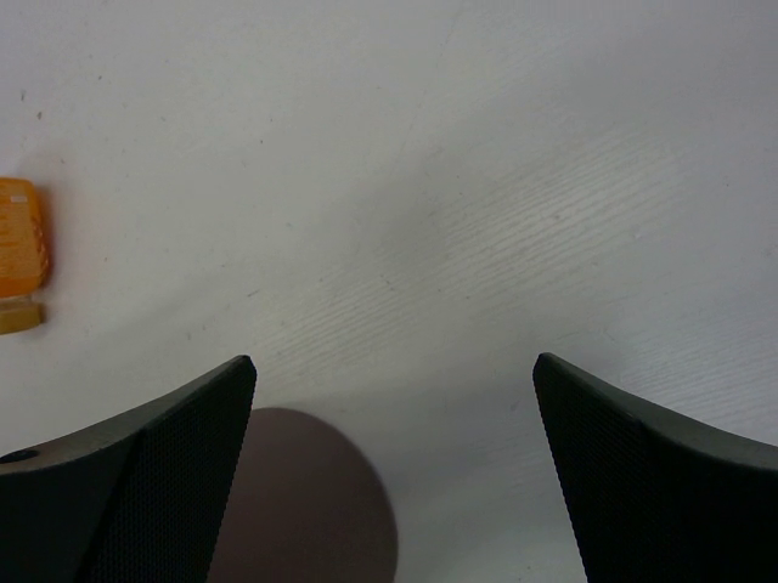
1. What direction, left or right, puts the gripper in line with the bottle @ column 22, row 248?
Left.
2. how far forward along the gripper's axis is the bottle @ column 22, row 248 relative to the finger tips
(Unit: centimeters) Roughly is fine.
Around 17 cm.
